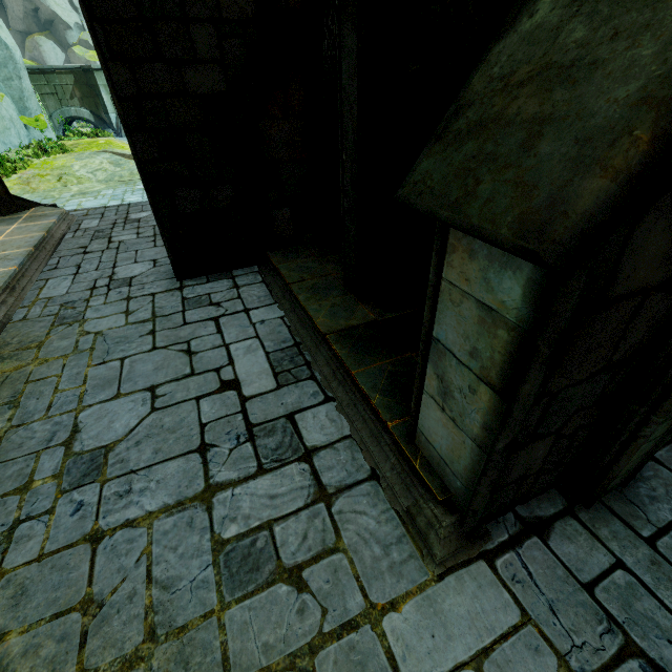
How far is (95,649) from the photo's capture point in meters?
2.20

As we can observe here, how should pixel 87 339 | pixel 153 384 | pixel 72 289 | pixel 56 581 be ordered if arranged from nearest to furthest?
pixel 56 581 < pixel 153 384 < pixel 87 339 < pixel 72 289

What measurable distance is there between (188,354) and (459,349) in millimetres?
3816

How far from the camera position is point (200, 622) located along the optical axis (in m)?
2.29

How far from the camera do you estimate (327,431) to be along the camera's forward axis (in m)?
3.54

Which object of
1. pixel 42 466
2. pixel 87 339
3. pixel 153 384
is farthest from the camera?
pixel 87 339

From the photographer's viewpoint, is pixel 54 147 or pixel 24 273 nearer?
pixel 24 273

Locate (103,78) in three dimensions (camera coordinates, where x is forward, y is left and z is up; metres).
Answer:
(25.61, 17.73, 19.65)

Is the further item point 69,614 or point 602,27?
point 69,614

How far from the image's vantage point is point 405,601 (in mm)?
2346

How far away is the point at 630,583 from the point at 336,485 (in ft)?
7.29

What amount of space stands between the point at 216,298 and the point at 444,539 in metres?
4.96

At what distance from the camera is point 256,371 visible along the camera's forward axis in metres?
4.35

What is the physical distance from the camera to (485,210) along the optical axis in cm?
131

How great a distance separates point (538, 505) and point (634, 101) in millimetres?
2919

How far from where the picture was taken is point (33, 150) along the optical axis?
16.3 m

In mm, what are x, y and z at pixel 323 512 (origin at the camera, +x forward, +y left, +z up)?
(2863, 103, -1508)

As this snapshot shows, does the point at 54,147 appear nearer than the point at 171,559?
No

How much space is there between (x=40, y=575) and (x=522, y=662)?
3.44m

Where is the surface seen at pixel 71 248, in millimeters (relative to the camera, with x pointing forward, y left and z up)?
(8188, 6435, 2136)

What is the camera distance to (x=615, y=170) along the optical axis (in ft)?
3.31

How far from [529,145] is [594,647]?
9.69 feet

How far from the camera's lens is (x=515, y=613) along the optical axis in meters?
2.27
